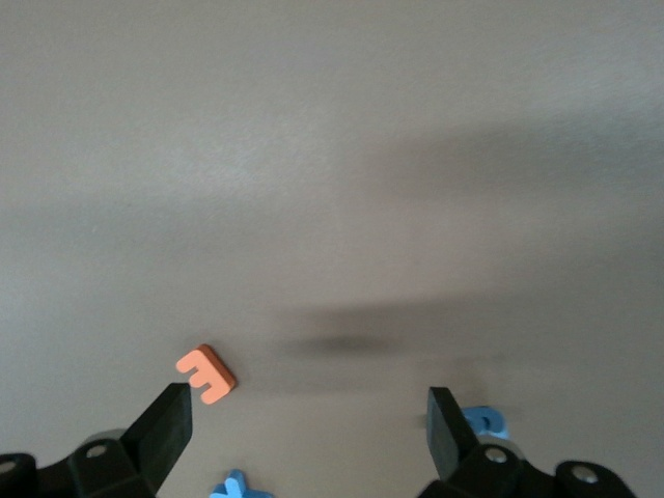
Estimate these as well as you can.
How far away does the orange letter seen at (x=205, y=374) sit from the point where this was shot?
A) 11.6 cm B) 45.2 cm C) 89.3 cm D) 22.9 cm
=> D
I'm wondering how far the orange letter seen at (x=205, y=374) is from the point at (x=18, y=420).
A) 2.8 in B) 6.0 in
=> B
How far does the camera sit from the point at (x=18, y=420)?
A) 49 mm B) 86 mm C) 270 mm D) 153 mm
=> C
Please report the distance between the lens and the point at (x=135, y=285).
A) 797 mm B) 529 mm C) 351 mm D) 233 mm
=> D
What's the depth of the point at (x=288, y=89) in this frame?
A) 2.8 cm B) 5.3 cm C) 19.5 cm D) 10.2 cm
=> C
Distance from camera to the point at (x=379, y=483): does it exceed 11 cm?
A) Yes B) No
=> A
